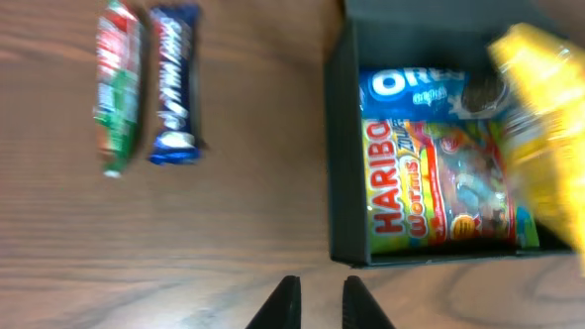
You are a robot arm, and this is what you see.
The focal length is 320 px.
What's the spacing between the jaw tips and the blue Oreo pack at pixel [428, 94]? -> around 0.226 m
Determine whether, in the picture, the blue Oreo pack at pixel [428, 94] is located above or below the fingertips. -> above
